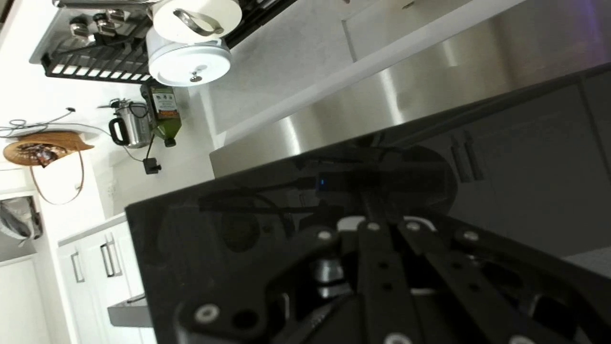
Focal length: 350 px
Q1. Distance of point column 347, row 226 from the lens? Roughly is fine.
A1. Roughly 14 centimeters from the viewpoint.

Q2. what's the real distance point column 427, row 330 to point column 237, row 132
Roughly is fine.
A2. Looks like 48 centimeters.

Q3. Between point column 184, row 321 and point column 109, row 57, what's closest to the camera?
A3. I'd say point column 184, row 321.

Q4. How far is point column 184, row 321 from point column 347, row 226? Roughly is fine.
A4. 8 centimeters

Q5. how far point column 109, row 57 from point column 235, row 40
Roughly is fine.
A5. About 42 centimeters.

